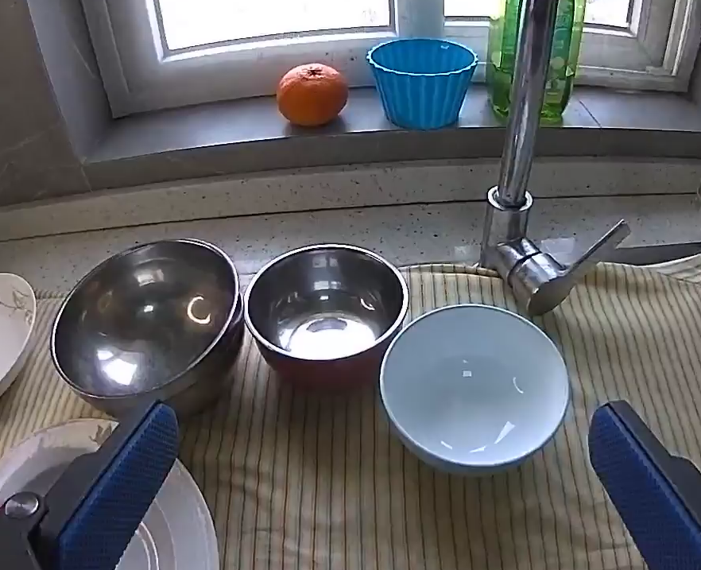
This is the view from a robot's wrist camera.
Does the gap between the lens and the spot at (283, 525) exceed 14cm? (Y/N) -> Y
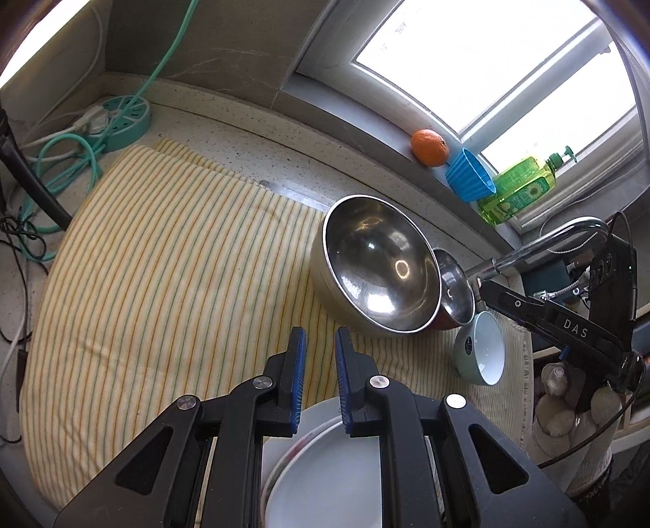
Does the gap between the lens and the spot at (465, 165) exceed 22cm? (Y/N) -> Y
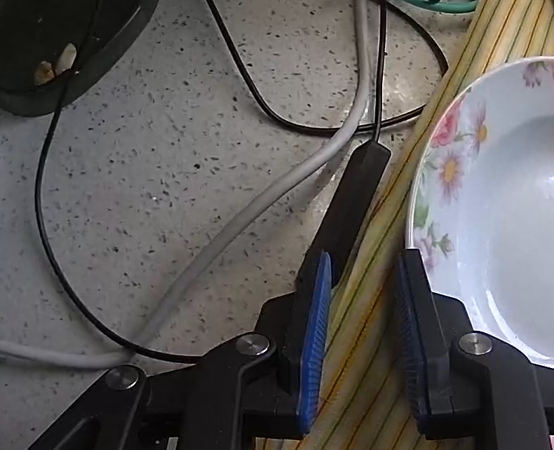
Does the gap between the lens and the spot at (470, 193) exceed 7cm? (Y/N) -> Y
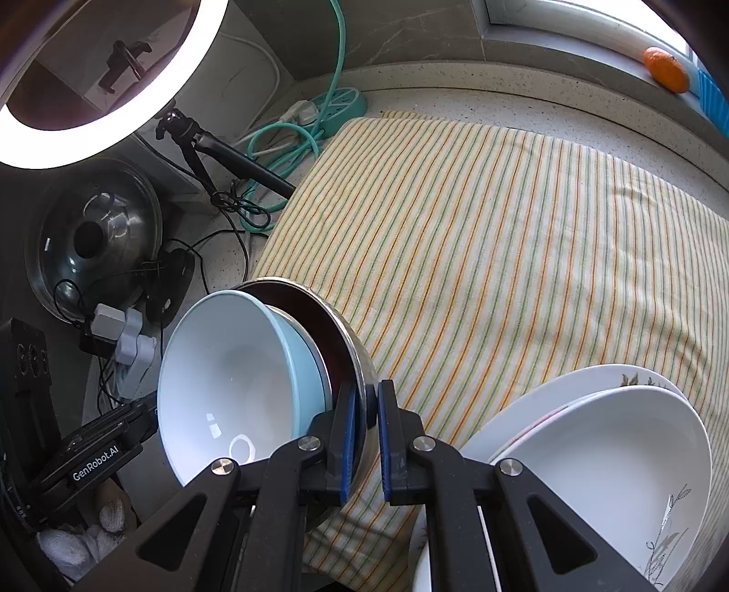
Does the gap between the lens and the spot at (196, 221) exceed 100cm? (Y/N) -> N
